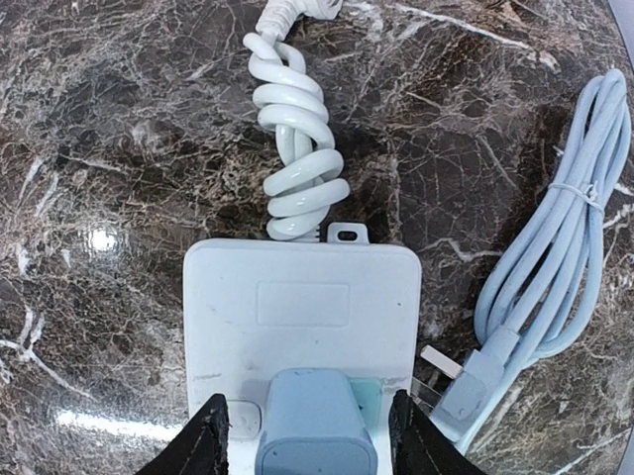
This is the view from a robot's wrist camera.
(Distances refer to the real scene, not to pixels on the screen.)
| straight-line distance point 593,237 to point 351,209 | 11.4 cm |
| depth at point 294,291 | 10.5 cm |
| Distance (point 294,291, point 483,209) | 9.6 cm |
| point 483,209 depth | 14.0 cm |
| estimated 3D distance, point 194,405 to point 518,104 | 19.8 cm |
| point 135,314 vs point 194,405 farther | point 135,314 |
